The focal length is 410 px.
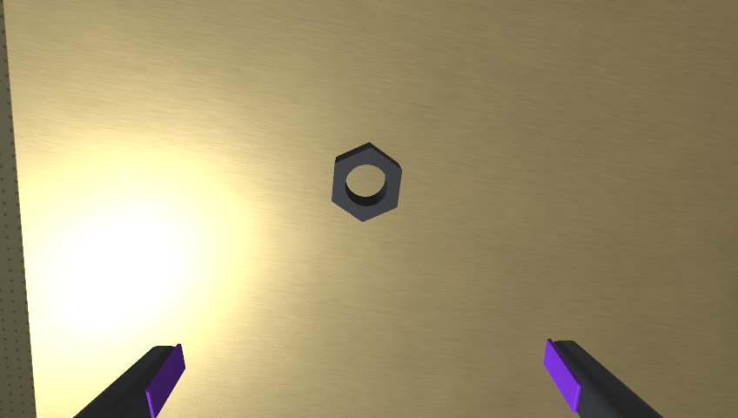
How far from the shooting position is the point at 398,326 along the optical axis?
0.288 metres

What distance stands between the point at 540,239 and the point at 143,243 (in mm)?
258

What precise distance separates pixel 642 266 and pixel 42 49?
0.392m

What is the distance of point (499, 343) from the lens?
29.5 centimetres

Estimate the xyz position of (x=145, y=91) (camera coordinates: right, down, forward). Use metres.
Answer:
(-0.127, -0.067, 0.234)

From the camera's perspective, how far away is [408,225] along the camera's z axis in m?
0.265

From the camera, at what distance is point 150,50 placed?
0.227m

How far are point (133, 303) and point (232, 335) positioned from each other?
68 mm

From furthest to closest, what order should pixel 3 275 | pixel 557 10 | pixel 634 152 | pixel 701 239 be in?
1. pixel 3 275
2. pixel 701 239
3. pixel 634 152
4. pixel 557 10

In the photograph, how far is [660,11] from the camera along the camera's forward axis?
0.232 m

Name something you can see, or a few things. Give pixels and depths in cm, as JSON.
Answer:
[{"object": "nut", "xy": [372, 202], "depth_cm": 24.4}]

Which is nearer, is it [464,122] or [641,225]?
[464,122]

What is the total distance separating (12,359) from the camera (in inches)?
43.30

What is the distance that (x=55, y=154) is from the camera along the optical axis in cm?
24.2

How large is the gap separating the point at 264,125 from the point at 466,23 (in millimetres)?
129

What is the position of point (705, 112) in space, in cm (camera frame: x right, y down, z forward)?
(20.5, -5.9, 25.0)

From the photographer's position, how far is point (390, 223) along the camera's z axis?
0.866 feet

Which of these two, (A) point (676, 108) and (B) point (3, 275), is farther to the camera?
(B) point (3, 275)
